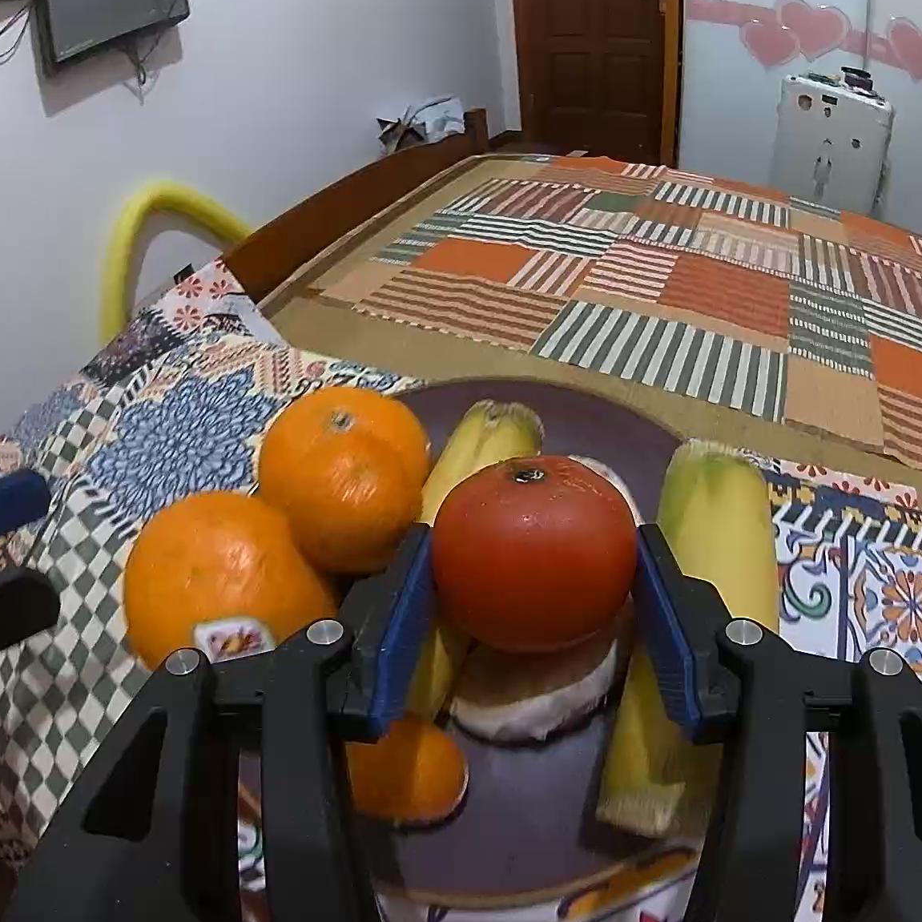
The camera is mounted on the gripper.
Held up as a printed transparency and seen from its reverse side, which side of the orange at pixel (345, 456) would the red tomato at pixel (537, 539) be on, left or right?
left

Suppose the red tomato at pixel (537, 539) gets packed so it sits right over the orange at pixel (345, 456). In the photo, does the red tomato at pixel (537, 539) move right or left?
left

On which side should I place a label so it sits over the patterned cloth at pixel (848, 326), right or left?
right

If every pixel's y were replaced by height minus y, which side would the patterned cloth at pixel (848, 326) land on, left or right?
right

